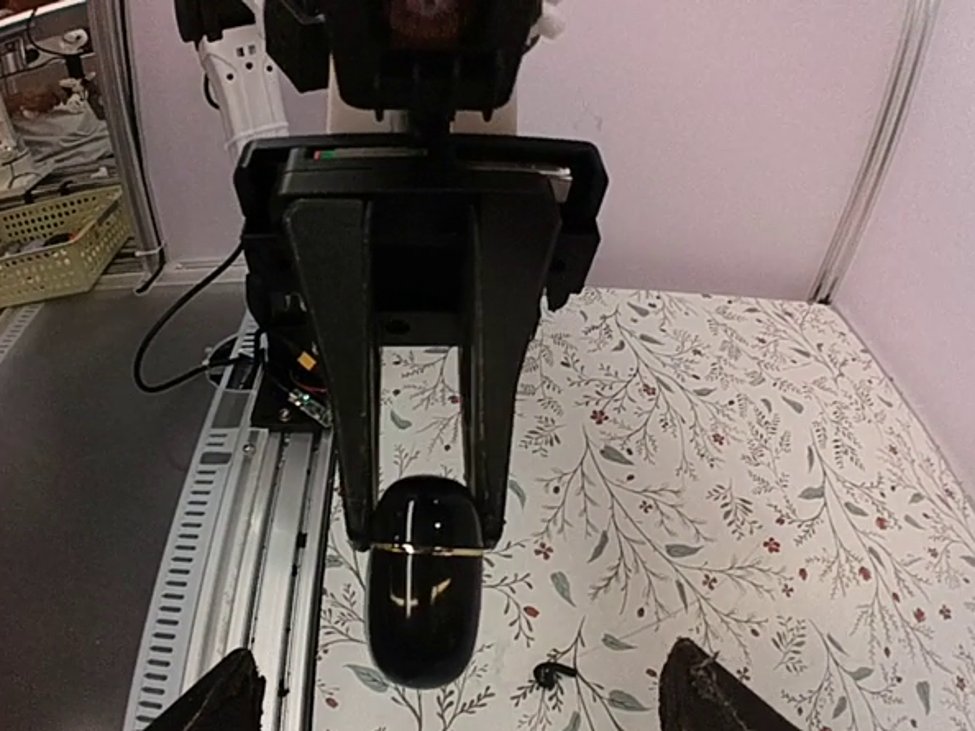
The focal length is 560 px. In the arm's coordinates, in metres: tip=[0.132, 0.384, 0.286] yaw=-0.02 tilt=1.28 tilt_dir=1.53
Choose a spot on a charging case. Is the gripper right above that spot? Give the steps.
Charging case: at (419, 600)
Spot straight below the gripper: (460, 678)
Error right in the picture: about -0.007 m
Error up in the picture: about 0.011 m
Picture right, in the arm's axes = (cos(yaw), sin(yaw)) = (cos(-0.02), sin(-0.02)) = (1.000, -0.020)
Picture up, in the arm's axes = (-sin(yaw), cos(yaw)) = (0.020, 1.000)
Move = error right * picture right + error up * picture up = -0.007 * (1.000, -0.020) + 0.011 * (0.020, 1.000) = (-0.007, 0.011) m
Goal = tip + move = (0.132, 0.384) + (-0.007, 0.011) = (0.125, 0.395) m
Length of the move = sqrt((-0.007)^2 + 0.011^2) = 0.013 m
Lined up (within 0.02 m)? 0.013 < 0.02, so yes
